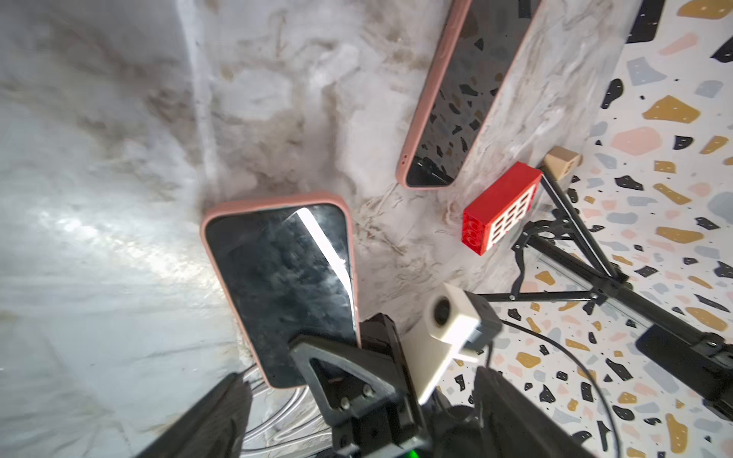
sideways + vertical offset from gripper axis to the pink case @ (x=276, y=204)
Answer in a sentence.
In the gripper frame, pointing the fingers straight at the pink case @ (x=276, y=204) calls for a shift of 1.6 in left and 1.9 in up.
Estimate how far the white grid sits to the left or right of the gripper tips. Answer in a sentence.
I need to move sideways to line up with the white grid, and the move is 7.5 in right.
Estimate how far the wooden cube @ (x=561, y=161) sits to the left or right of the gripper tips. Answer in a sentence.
I need to move sideways to line up with the wooden cube @ (x=561, y=161), and the move is 10.7 in right.
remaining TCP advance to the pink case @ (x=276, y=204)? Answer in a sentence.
Depth-wise, along the approach, the pink case @ (x=276, y=204) lies in front of the fingers by 2.0 in.
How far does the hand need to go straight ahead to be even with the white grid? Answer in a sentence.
Along the gripper's pointing direction, the white grid lies ahead of the fingertips by 9.2 in.
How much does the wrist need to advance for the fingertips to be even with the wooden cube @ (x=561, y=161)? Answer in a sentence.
Measured along the approach axis, the fingertips are short of the wooden cube @ (x=561, y=161) by 11.6 in.
